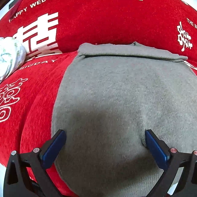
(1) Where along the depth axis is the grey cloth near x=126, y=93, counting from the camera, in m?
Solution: Close to 0.140 m.
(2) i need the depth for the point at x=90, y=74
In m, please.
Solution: 0.181 m or so.
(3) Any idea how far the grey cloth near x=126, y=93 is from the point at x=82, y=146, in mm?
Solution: Somewhere around 98 mm.
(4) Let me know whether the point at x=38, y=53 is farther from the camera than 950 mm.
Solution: No
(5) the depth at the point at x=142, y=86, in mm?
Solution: 149 mm or so.
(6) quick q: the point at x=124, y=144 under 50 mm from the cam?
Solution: No
